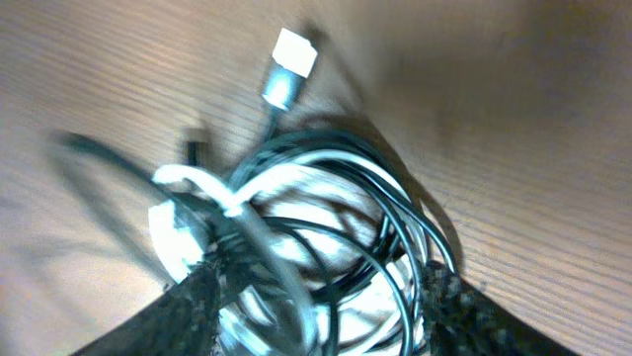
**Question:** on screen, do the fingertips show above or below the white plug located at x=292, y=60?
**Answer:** Below.

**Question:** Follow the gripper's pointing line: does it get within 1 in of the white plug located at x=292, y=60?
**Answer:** No.

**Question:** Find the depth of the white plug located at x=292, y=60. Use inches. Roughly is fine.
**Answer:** Around 5 in.

